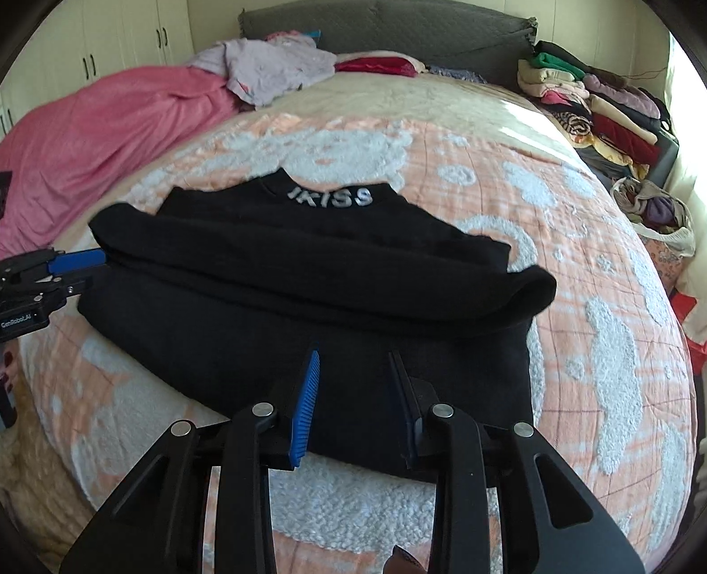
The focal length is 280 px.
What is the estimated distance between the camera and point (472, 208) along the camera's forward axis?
0.984ft

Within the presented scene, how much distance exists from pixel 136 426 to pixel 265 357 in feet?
0.436

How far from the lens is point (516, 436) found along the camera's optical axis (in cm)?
5.8

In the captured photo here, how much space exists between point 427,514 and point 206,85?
95.3 centimetres

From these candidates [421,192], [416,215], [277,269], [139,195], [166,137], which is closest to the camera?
[277,269]

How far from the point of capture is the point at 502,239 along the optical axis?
0.265m

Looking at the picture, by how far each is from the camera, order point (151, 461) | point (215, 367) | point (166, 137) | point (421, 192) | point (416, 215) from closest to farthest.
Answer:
point (151, 461), point (215, 367), point (416, 215), point (421, 192), point (166, 137)

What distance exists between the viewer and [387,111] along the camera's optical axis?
1.896ft

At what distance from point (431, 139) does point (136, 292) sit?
51.6cm

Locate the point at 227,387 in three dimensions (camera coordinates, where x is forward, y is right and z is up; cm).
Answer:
(14.7, -7.7, -6.1)

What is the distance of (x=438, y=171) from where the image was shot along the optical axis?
0.362m

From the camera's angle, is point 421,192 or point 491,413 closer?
point 491,413

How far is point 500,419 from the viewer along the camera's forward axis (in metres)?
0.129

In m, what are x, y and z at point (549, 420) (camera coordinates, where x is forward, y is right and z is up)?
(0.141, 0.140, -0.094)

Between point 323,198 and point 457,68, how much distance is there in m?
1.760

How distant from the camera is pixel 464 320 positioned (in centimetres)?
16.1

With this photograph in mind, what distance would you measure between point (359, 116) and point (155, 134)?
0.509 meters

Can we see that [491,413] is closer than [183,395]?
Yes

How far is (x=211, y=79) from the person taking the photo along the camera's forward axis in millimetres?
559

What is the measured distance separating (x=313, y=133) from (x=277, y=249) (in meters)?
0.372

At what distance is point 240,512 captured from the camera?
0.038 meters

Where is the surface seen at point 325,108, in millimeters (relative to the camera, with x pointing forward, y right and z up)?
(611, -73, 473)
